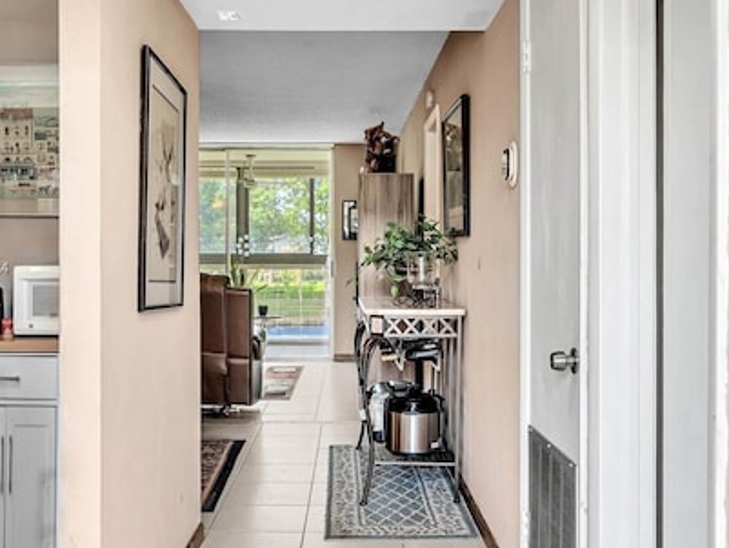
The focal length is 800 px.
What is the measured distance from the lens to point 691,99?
1.94 meters

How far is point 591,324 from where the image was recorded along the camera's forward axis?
1.99 m

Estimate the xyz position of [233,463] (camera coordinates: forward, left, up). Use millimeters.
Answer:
(4575, 751, -1084)

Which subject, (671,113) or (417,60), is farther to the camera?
(417,60)

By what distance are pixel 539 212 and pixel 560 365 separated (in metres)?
0.58

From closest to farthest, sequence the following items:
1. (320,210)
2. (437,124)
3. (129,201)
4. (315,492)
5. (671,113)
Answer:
(671,113) → (129,201) → (315,492) → (437,124) → (320,210)

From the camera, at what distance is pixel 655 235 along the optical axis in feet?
6.40

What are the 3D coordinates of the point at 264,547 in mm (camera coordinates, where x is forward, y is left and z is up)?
(3312, 415, -1131)

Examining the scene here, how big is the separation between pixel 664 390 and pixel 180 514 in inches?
75.4

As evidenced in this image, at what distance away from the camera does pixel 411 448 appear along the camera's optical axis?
4152 mm

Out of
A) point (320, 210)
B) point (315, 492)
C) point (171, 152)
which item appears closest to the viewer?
point (171, 152)

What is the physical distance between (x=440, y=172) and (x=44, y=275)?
258 centimetres

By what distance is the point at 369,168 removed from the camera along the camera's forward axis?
23.3ft

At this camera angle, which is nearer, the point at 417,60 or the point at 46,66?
the point at 46,66

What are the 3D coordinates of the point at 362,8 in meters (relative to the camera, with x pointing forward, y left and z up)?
(3.07, 0.01, 1.02)

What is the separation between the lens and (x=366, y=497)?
3.87 metres

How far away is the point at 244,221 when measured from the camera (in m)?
9.13

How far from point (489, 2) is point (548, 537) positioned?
192 centimetres

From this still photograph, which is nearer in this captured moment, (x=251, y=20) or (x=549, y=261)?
(x=549, y=261)

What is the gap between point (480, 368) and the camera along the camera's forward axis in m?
3.55

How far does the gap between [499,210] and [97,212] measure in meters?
1.63

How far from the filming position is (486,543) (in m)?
3.33

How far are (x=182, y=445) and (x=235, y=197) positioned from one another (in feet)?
20.6
